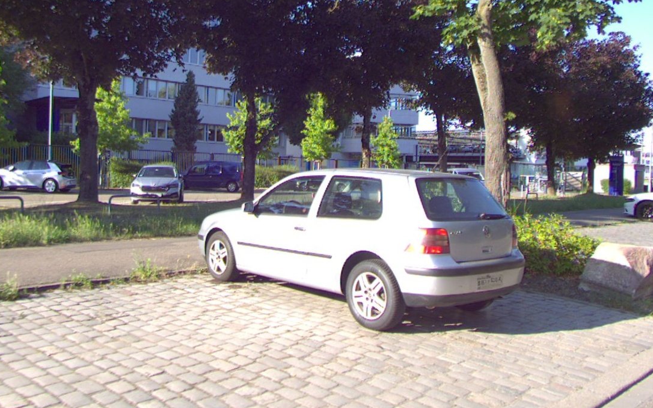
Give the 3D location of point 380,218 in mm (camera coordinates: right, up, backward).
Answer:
(479, -122, -5656)

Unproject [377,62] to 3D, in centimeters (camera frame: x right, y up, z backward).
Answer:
(189, 518, -2297)

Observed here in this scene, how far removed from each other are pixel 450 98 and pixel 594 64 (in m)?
13.5

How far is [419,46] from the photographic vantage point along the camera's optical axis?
78.4 ft

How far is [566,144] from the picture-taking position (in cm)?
4021

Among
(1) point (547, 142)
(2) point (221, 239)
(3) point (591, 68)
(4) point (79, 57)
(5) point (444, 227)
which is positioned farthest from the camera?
(1) point (547, 142)

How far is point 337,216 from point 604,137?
136 ft

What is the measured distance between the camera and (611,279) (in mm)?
8009

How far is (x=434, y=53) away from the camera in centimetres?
2979

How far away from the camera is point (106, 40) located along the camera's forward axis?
1573cm

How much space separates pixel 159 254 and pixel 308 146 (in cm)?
3574

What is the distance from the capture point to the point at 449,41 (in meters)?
9.93

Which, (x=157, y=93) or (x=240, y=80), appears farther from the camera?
(x=157, y=93)

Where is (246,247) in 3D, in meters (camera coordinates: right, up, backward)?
(-0.95, -0.50, -7.05)

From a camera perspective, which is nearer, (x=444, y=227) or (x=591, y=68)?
(x=444, y=227)

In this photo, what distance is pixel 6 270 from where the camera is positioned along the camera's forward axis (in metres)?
6.64

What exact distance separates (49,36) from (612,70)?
3869 centimetres

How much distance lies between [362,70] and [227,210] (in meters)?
17.5

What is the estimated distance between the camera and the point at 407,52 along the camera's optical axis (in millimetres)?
24194

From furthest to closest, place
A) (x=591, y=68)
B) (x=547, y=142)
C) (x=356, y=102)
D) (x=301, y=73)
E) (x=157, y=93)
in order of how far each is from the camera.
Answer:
(x=157, y=93) > (x=547, y=142) > (x=591, y=68) > (x=356, y=102) > (x=301, y=73)

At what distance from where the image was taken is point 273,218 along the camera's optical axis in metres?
6.77

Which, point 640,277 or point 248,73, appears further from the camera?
point 248,73

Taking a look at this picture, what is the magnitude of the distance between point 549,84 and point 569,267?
96.1ft
